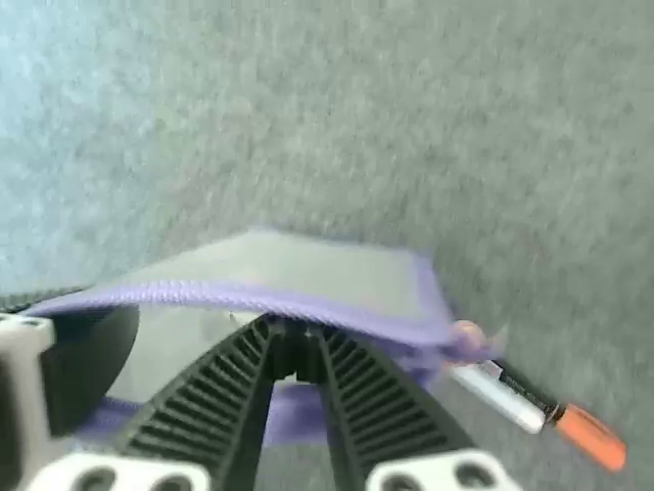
How wide does the hand have to open to take the orange-capped marker at pixel (585, 430)? Reply in plain English. Around 0.018 metres across.
What's the distance to the orange-capped marker at pixel (585, 430) from the camera position? Reply in plain English. 0.272 metres from the camera.
